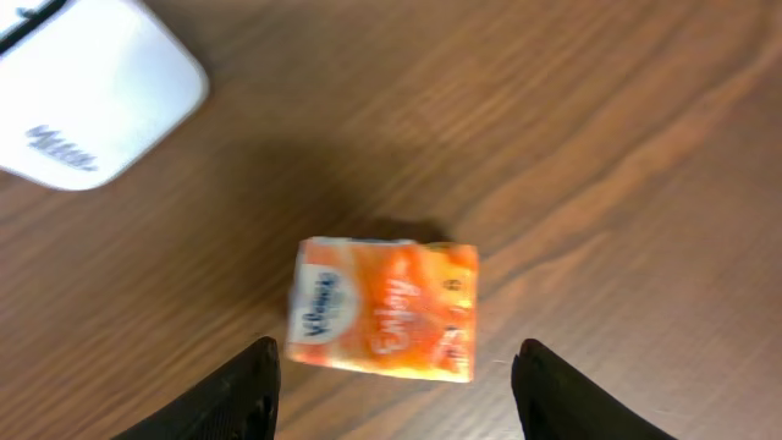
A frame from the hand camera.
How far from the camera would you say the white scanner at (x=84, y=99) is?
Roughly 15.4 cm from the viewpoint.
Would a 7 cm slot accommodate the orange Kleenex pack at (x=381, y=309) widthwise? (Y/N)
Y
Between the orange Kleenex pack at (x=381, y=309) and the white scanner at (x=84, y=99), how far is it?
It's about 14.3 cm.
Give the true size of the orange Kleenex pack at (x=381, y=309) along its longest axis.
Roughly 7.3 cm.
